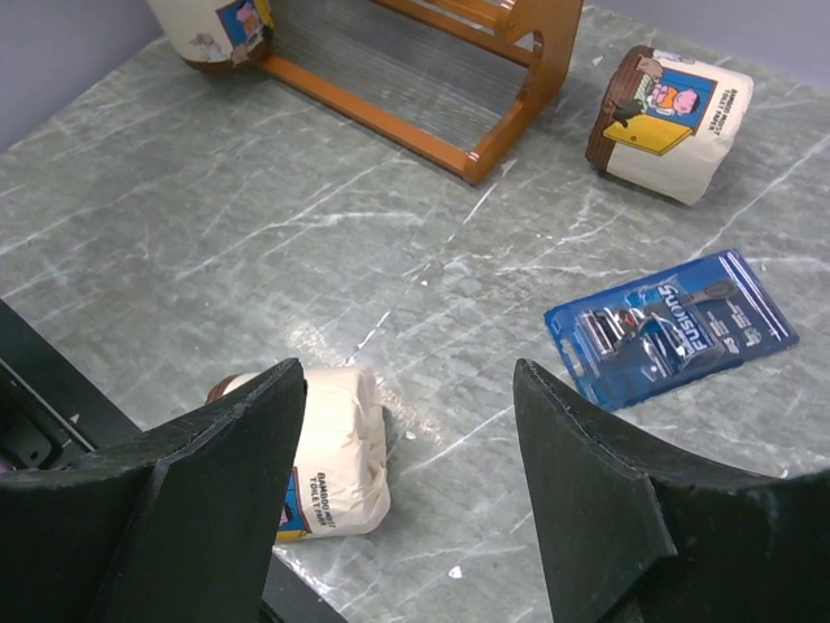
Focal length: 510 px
Would turning the camera right reduce the error in centring the end cream-and-brown-wrapped roll at 672,110? yes
Pulling the end cream-and-brown-wrapped roll at 672,110 toward the side edge of the photo it's closest to: left or right? right
